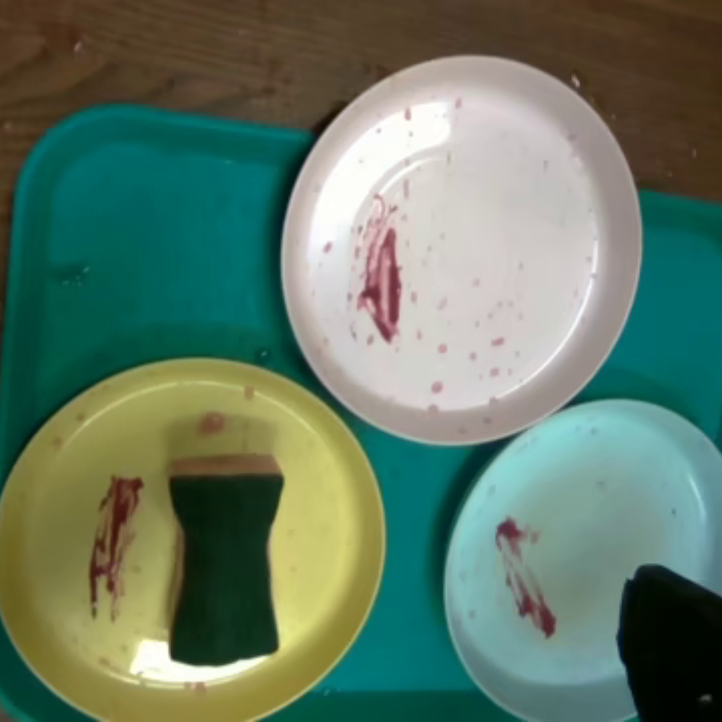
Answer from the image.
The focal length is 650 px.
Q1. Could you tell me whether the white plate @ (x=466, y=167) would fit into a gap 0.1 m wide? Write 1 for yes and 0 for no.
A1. 0

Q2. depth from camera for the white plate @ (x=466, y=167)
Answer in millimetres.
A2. 323

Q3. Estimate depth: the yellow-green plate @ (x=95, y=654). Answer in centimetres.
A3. 32.3

